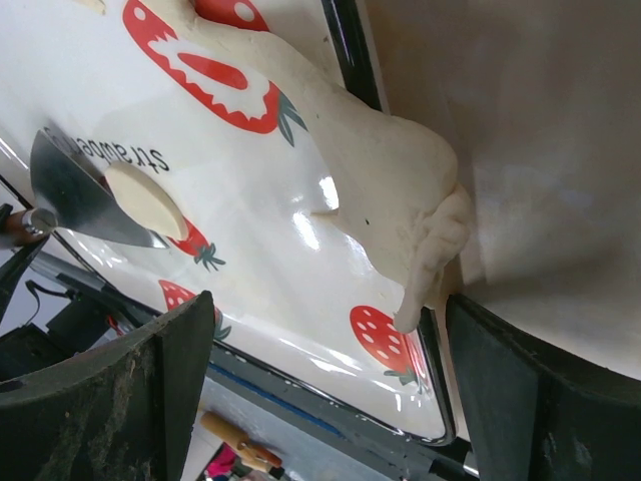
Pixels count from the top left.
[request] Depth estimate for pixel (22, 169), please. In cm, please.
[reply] 33.2
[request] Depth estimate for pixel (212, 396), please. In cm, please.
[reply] 66.0
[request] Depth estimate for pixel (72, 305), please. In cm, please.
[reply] 59.4
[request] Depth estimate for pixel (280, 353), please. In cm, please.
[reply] 27.9
